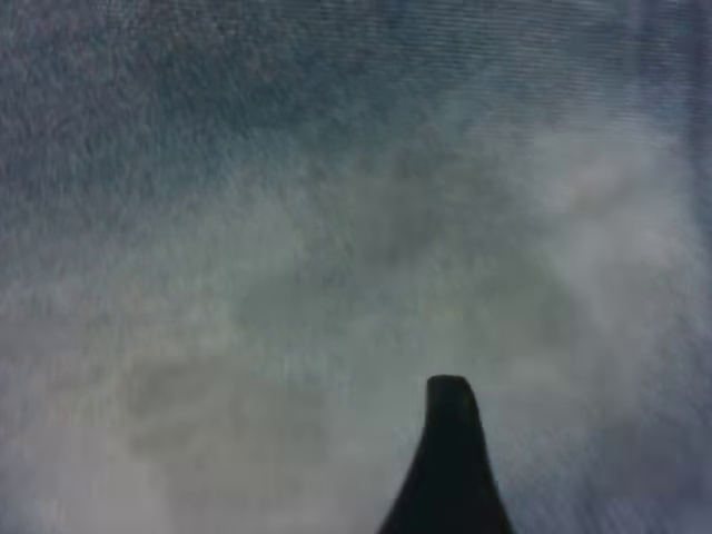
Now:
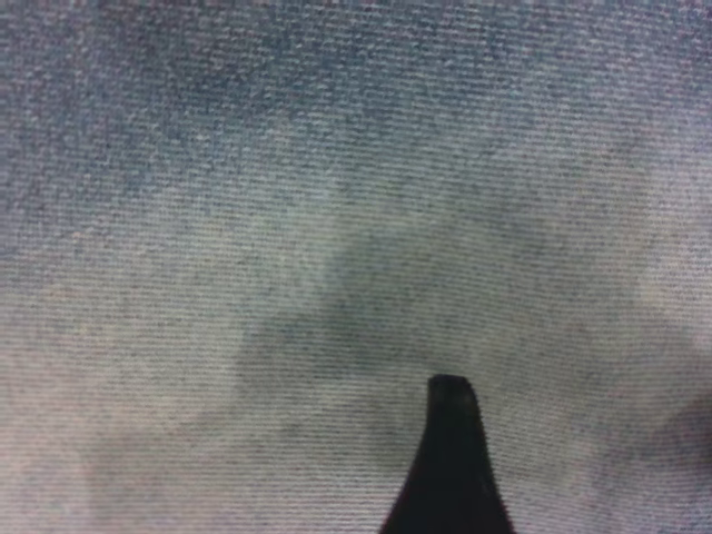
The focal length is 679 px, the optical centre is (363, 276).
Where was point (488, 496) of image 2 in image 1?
on the gripper
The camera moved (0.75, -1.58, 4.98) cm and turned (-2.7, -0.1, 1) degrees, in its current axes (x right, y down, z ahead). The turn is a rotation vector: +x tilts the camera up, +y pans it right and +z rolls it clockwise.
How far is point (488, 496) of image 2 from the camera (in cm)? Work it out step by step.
In image 1: it moves with the camera, so can't triangulate
Estimated depth ≈ 8.9 cm
